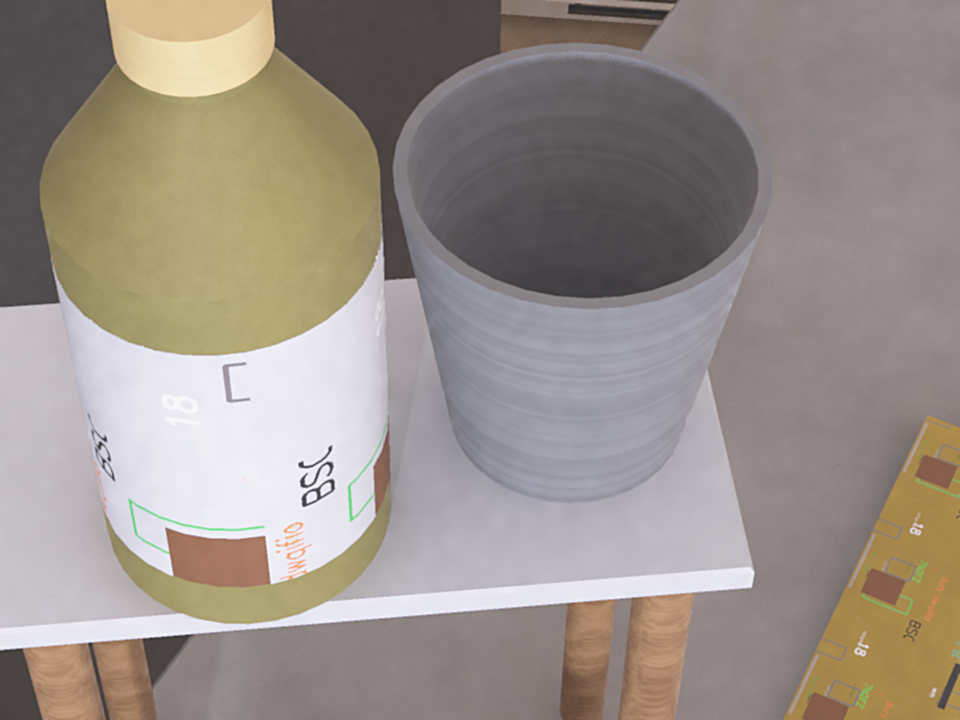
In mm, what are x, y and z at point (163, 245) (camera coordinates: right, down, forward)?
(-60, -22, 401)

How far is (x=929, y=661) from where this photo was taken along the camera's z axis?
0.72 metres

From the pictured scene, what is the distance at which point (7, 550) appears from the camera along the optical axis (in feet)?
1.64

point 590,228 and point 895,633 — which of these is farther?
point 895,633

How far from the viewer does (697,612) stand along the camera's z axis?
741 millimetres

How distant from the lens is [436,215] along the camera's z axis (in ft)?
1.62

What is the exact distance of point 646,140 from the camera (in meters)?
0.50

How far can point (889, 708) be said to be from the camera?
70.5 cm

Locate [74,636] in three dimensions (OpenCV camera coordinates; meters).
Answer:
(-0.093, 0.064, 0.490)

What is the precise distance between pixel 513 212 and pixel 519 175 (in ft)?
0.04

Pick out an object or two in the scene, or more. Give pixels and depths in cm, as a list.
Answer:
- cup [577,220]: 52.3 cm

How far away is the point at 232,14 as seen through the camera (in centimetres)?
38.5

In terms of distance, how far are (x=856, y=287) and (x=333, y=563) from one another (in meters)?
0.41

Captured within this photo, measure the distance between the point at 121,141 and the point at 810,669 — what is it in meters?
0.39

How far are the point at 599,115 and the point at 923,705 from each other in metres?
0.29

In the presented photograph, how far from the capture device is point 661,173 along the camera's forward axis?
50.5cm

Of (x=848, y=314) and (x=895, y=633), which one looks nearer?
(x=895, y=633)

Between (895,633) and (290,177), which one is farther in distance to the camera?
(895,633)
